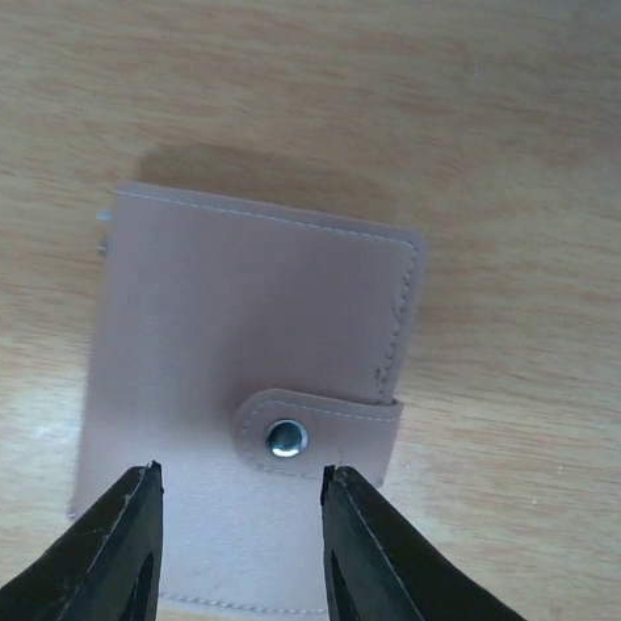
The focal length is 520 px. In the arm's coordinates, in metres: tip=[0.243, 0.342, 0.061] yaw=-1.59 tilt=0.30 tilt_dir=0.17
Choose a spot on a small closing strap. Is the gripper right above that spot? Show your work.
Small closing strap: at (349, 433)
Where the gripper would land: (249, 438)
Error right in the picture ≈ 0.023 m
Error up in the picture ≈ 0.000 m
Picture right, in the arm's axes = (cos(yaw), sin(yaw)) = (cos(-1.59), sin(-1.59)) = (-0.019, -1.000)
Picture up, in the arm's axes = (-sin(yaw), cos(yaw)) = (1.000, -0.019)
Move = error right × picture right + error up × picture up = 0.023 × (-0.019, -1.000) + 0.000 × (1.000, -0.019) = (0.000, -0.023) m
Target = tip + move = (0.243, 0.342) + (0.000, -0.023) = (0.243, 0.319) m
Length of the move = √(0.000² + (-0.023)²) = 0.023 m
Lined up (within 0.02 m)? 0.023 ≥ 0.02, so no
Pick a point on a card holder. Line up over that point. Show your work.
Card holder: at (252, 327)
Where the gripper would land: (249, 438)
Error right in the picture ≈ 0.001 m
Error up in the picture ≈ 0.026 m
Picture right, in the arm's axes = (cos(yaw), sin(yaw)) = (cos(-1.59), sin(-1.59)) = (-0.019, -1.000)
Picture up, in the arm's axes = (-sin(yaw), cos(yaw)) = (1.000, -0.019)
Move = error right × picture right + error up × picture up = 0.001 × (-0.019, -1.000) + 0.026 × (1.000, -0.019) = (0.026, -0.001) m
Target = tip + move = (0.243, 0.342) + (0.026, -0.001) = (0.269, 0.341) m
Length of the move = √(0.026² + (-0.001)²) = 0.026 m
Already lined up (within 0.02 m)? 0.026 ≥ 0.02, so no
